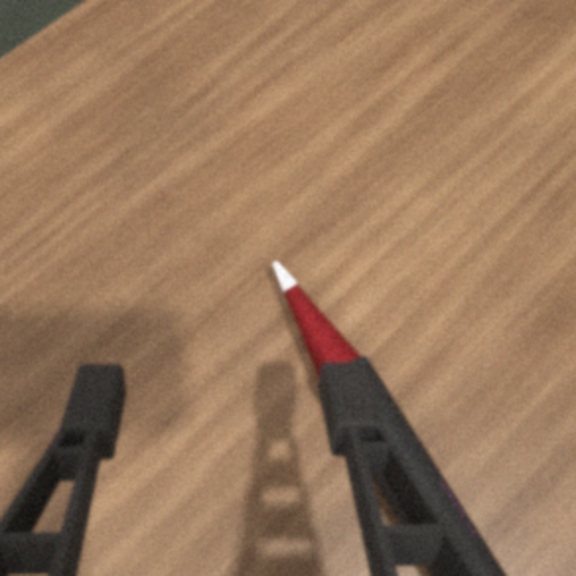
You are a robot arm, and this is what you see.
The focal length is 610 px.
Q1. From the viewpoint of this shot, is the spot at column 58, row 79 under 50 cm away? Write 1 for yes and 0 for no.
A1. 1

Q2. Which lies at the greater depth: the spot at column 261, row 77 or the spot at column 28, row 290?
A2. The spot at column 261, row 77 is farther.

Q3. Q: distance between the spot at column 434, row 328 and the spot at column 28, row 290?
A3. Roughly 12.4 cm.

